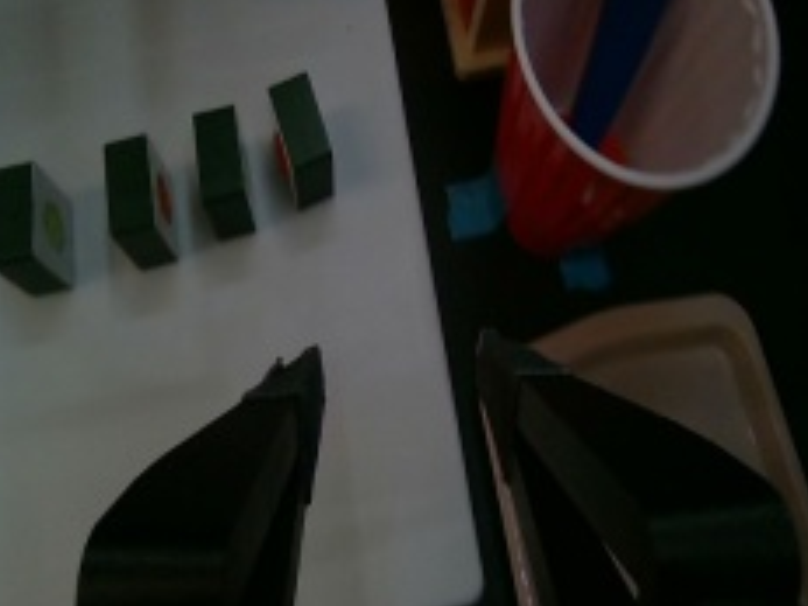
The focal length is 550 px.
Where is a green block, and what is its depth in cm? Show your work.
Location: (222, 159)
Opposite edges: (201, 176), (242, 169)
Span in the image = √((242 − 201)² + (176 − 169)²) = 42 px
Physical span ≈ 2.0 cm
Distance from the camera = focal length × physical span ÷ span in the image = 550 × 2.0 ÷ 42 = 26.2 cm
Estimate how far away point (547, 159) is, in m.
0.218
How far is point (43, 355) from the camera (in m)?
0.272
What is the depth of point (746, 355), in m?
0.276
